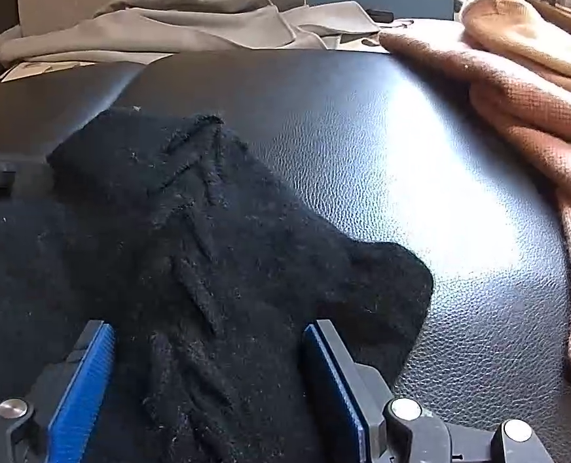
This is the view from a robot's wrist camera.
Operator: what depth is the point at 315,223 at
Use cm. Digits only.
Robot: 16
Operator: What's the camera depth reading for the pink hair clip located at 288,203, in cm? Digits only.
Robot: not found
